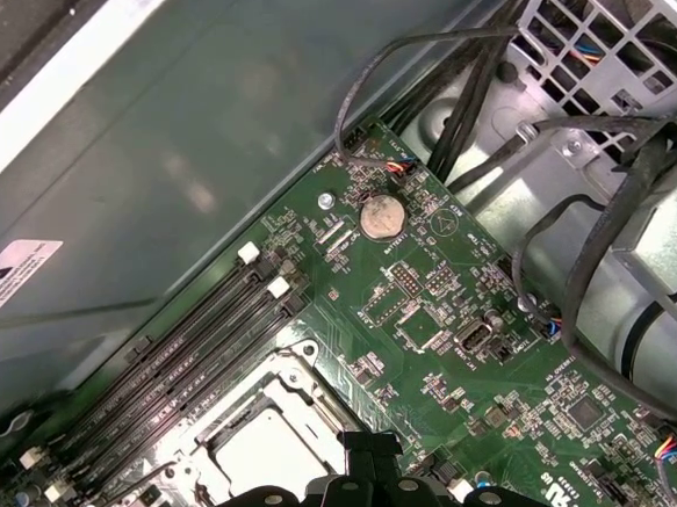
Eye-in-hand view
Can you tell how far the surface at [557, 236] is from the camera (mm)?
About 214 millimeters
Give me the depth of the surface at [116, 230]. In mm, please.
About 138 millimeters
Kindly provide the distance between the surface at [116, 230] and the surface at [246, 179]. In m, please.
About 0.06 meters
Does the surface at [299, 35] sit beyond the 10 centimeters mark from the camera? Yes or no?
Yes
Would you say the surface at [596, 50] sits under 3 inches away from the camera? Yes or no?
No
